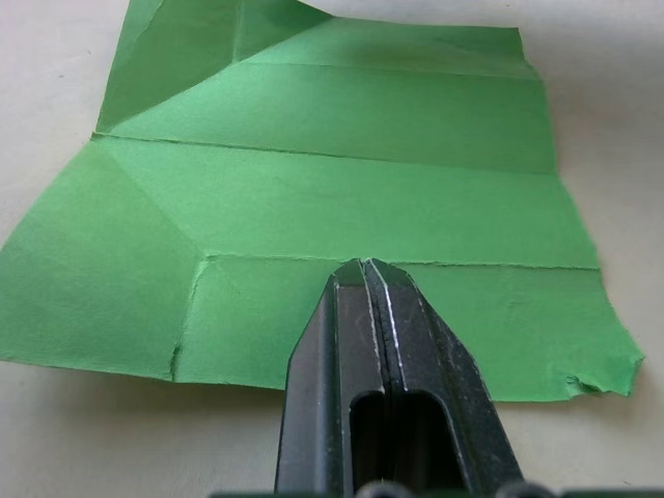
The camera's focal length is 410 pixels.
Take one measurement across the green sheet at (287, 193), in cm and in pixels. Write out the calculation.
Real size ≈ 14.7 cm
Opposite edges: (54, 181), (574, 209)
Apparent size = sqrt((574 - 54)^2 + (209 - 181)^2) = 521 px
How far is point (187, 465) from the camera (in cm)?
8.0
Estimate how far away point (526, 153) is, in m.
0.13
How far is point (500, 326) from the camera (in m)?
0.10
